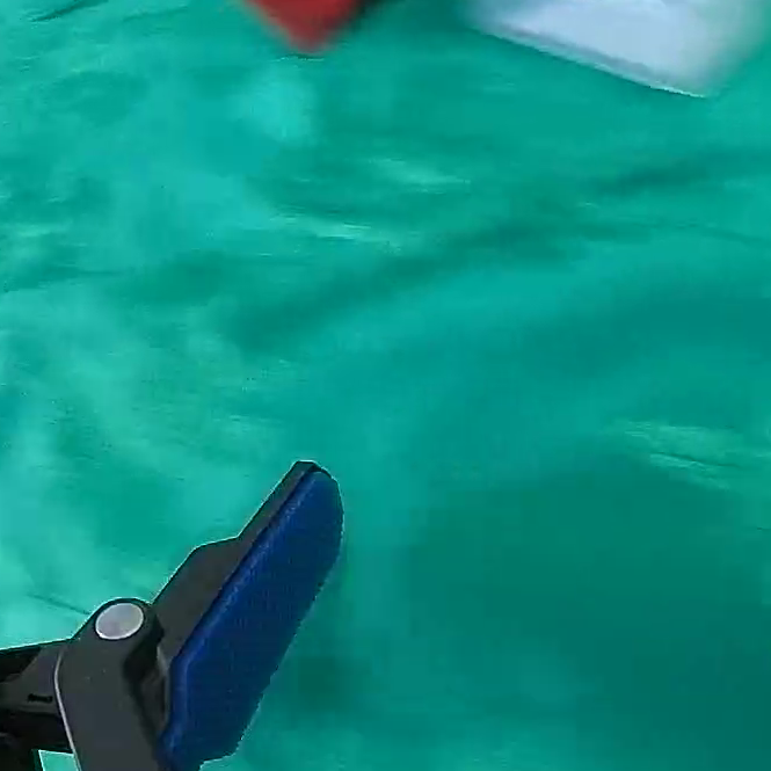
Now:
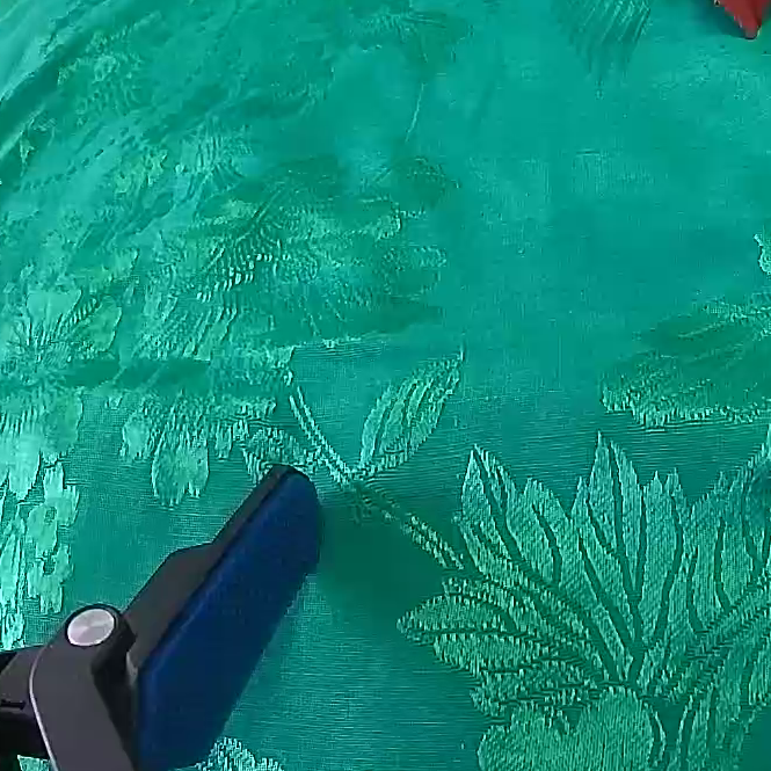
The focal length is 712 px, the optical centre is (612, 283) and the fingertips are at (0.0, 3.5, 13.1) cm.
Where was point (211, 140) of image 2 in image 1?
out of view
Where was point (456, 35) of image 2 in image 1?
[132, 92]
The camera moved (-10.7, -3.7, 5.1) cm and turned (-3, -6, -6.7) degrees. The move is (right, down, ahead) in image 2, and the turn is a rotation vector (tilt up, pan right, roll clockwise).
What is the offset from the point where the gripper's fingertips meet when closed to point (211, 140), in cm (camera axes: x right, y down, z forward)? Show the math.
Same point in image 1: out of view, so can't triangulate
Depth by eye ≈ 16.0 cm
Right of the camera ≈ -10.3 cm
Down from the camera ≈ -3.7 cm
Offset = (right, down, depth) - fingertips = (-10.3, -3.7, 16.0) - (0.0, 3.5, 13.1) = (-10.3, -7.2, 2.9) cm
Between the fingers? no
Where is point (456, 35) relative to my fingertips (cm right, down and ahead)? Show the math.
Same point in image 1: (132, 92)
Lens distortion: too large to triangulate
Depth by eye ≈ 18.2 cm
Right of the camera ≈ -4.2 cm
Down from the camera ≈ -6.7 cm
Offset = (right, down, depth) - fingertips = (-4.2, -6.7, 18.2) - (0.0, 3.5, 13.1) = (-4.2, -10.2, 5.1) cm
Between the fingers? no
